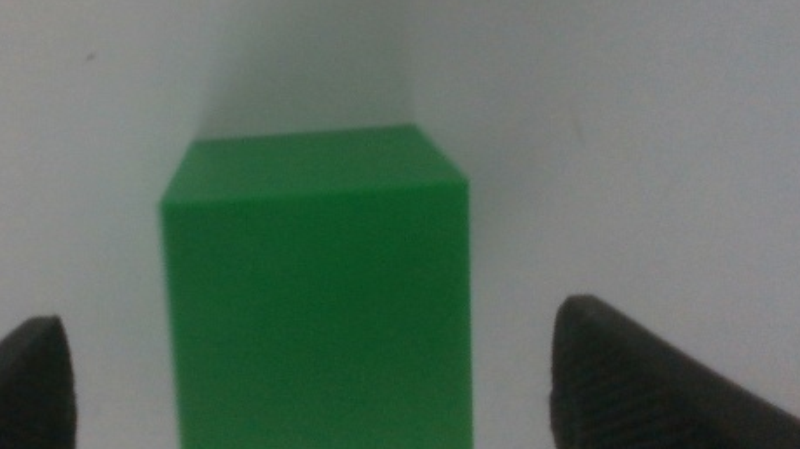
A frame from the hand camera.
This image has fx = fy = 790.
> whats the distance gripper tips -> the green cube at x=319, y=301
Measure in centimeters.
1.3 cm.
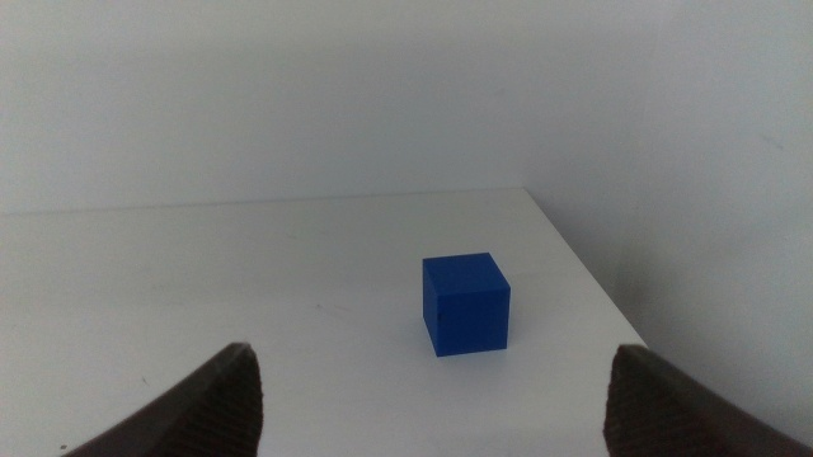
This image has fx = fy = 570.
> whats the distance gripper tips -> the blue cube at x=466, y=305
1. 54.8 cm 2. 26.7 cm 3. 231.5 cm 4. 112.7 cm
2
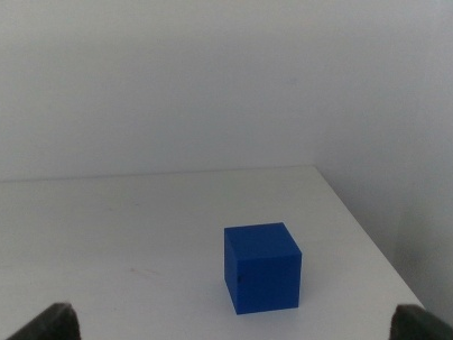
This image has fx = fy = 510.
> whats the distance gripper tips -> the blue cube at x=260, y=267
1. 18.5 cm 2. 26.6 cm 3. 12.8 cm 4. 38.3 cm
2
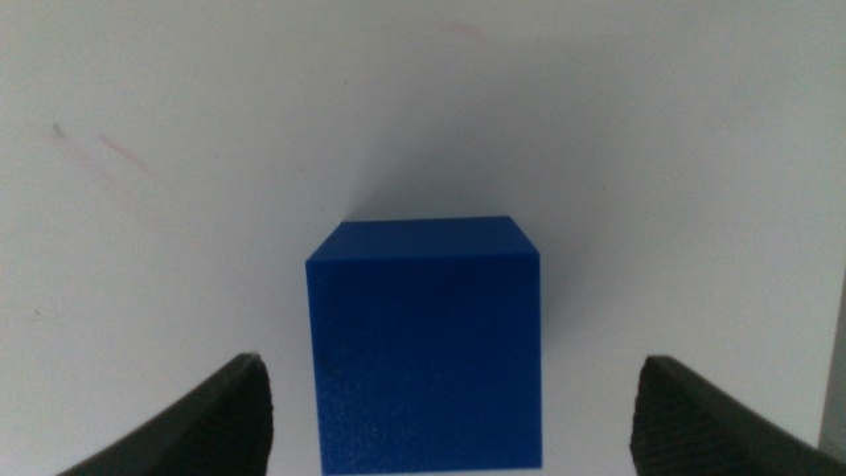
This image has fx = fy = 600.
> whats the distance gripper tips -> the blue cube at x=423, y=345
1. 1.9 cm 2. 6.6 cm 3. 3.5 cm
1
